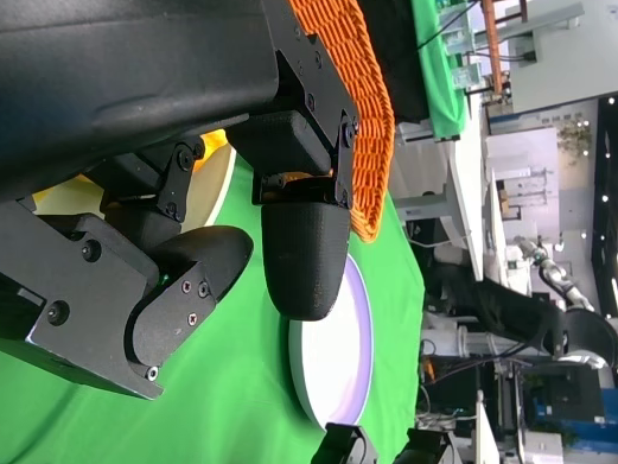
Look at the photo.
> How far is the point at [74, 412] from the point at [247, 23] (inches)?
about 9.2 inches
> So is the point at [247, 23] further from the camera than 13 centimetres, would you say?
no
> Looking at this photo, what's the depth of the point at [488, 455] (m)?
about 1.757 metres
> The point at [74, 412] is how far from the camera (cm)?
about 23.8 centimetres
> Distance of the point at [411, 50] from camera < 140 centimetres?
yes
